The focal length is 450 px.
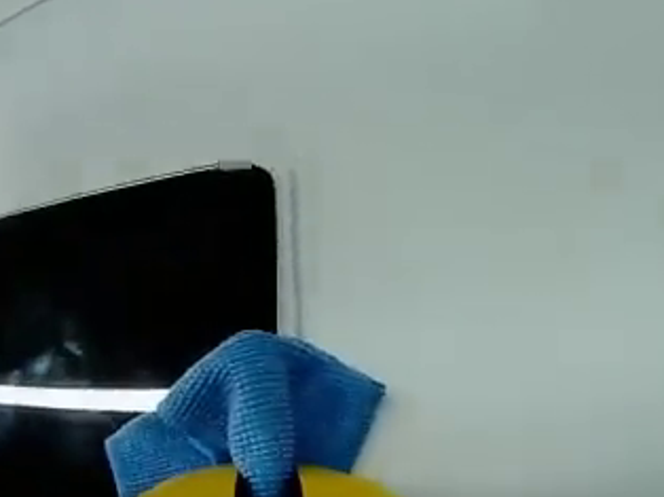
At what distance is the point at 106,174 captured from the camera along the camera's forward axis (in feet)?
0.65

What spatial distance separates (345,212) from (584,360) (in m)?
0.11

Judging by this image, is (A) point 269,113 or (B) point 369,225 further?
(A) point 269,113

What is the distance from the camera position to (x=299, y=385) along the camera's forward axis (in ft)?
0.36

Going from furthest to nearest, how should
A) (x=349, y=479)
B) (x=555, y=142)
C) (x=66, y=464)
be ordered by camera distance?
(x=555, y=142) > (x=66, y=464) > (x=349, y=479)

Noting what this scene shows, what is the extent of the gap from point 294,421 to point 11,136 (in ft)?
0.88

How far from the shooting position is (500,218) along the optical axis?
164 mm

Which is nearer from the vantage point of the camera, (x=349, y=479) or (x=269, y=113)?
(x=349, y=479)

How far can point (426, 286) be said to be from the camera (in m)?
0.15

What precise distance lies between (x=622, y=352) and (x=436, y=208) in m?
0.09

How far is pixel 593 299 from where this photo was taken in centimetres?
14.5

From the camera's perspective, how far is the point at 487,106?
0.624 ft

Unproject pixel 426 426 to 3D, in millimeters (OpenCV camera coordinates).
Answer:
(32, 56, 133)

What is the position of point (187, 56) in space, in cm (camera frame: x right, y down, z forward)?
(-8.2, -11.7, 23.8)

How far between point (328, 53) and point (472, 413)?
18.3 centimetres

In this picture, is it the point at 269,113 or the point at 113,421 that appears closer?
the point at 113,421

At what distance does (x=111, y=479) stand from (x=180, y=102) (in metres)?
0.18

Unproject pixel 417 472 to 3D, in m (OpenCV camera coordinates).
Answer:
(0.030, 0.069, 0.126)

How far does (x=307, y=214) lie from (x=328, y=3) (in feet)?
0.51

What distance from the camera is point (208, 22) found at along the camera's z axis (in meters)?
0.25

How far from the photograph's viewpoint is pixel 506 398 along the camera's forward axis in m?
0.13

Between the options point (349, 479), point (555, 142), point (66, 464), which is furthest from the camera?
point (555, 142)

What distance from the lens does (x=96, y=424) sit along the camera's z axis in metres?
0.14
